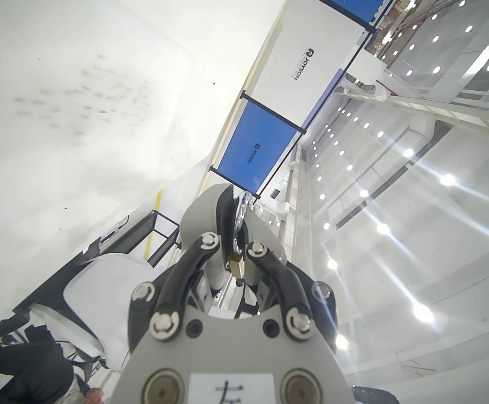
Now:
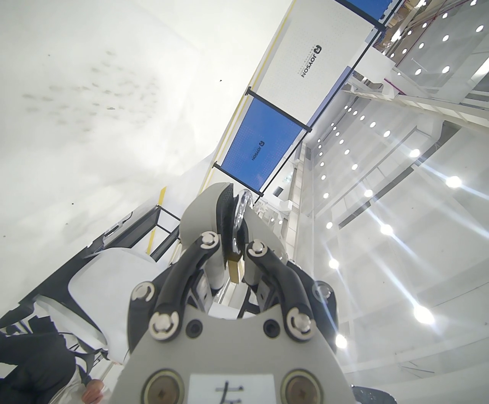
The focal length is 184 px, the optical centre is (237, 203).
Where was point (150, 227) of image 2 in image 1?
[147, 232]
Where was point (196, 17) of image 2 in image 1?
[187, 20]
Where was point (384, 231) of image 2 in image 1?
[380, 230]
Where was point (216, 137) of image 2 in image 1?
[210, 140]
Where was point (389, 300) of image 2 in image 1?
[388, 299]
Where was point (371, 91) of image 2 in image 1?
[364, 93]
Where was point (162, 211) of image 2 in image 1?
[158, 216]
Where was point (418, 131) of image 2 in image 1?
[411, 131]
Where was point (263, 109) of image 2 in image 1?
[258, 113]
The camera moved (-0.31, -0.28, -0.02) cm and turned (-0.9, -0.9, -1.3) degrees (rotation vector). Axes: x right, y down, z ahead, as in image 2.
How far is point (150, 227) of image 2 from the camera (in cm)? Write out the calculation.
In image 1: (147, 232)
Lens distortion: small
With the camera's turn undone = (147, 232) rotated by (0.9, 0.9, 1.3) degrees = (150, 227)
Disparity in x = 150 - 150 = 0 px, too small to triangulate
Estimated depth ≈ 261.2 cm
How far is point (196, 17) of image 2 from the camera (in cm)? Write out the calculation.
In image 1: (187, 20)
Lens distortion: too large to triangulate
Estimated depth ≈ 20.2 cm
